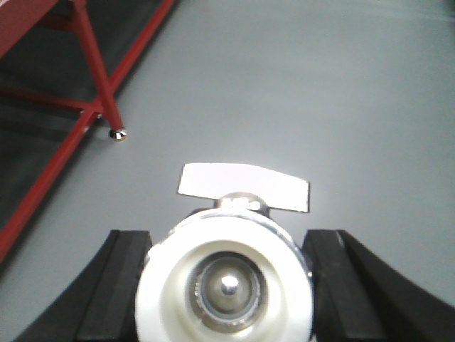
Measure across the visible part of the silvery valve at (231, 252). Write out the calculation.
Physical size ≈ 4.9 cm
Edges: (148, 252), (300, 252)
Apparent size = 300 - 148 = 152 px
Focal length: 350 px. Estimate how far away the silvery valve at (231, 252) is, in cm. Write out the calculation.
Depth = focal length · physical size / apparent size = 350 · 4.9 / 152 = 11.3 cm
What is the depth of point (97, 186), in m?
1.41
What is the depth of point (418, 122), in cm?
164.1
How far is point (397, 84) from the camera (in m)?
1.82
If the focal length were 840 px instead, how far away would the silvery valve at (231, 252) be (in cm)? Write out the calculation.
Depth = focal length · physical size / apparent size = 840 · 4.9 / 152 = 27.1 cm
